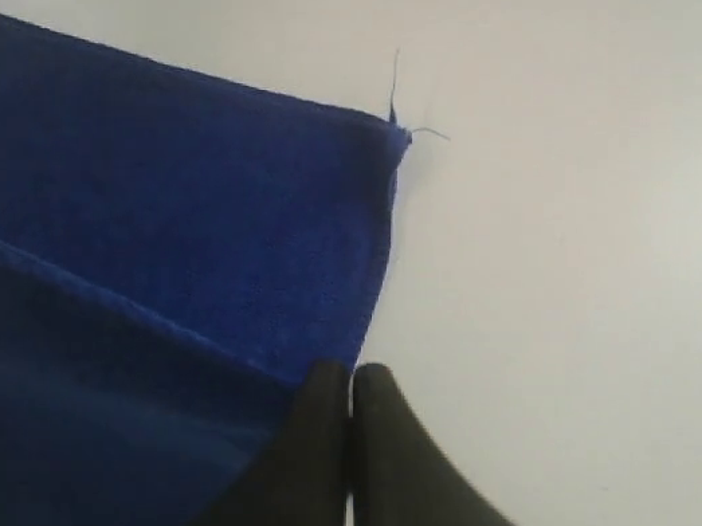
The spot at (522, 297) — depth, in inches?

Roughly 11.3 in from the viewpoint.

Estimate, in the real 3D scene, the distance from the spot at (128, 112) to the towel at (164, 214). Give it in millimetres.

Just about 56 mm.

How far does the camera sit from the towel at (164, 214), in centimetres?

29.5 cm, roughly.

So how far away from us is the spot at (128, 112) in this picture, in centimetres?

Looks like 31.0 cm.

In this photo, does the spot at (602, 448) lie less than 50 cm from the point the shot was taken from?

Yes

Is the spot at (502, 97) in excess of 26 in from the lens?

No

